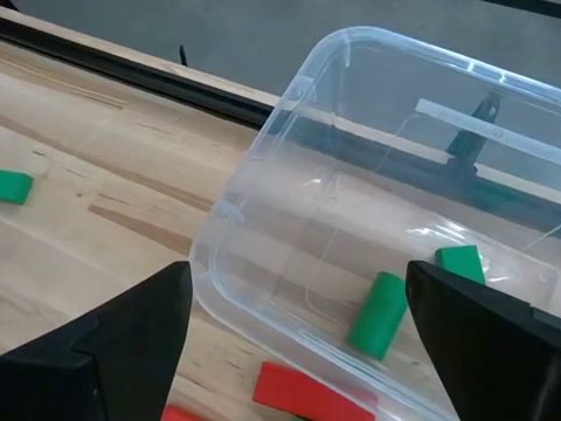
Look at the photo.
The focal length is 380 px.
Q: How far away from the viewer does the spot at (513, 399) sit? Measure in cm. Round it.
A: Estimated at 7 cm.
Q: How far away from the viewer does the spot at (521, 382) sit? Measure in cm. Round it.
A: Estimated at 7 cm.
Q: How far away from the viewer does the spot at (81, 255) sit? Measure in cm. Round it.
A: Estimated at 35 cm.
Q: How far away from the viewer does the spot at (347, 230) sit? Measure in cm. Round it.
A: Estimated at 34 cm.
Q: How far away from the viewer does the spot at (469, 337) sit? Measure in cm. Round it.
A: Estimated at 8 cm.
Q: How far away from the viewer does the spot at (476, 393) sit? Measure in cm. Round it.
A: Estimated at 8 cm.
